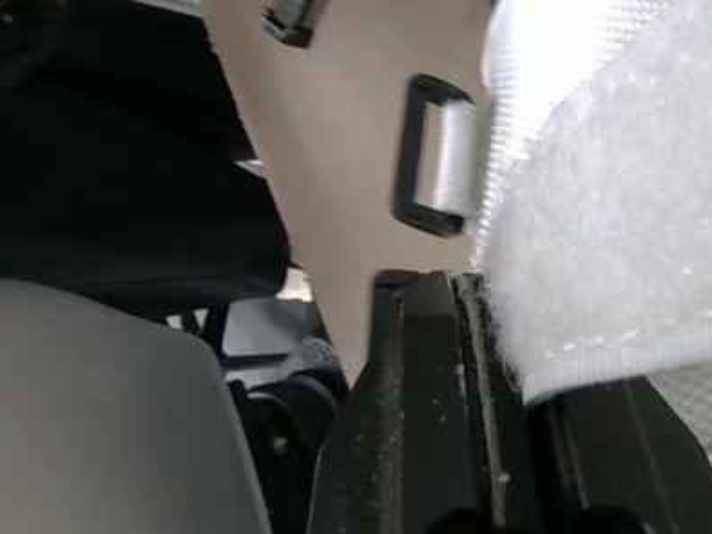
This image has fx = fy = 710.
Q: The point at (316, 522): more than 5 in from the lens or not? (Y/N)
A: N
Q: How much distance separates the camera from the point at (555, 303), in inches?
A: 2.5 in
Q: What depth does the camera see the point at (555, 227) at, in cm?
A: 6.6 cm
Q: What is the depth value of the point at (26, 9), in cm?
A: 29.5 cm
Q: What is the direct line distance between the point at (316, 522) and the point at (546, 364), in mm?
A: 24 mm
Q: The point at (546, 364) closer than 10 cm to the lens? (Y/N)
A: Y
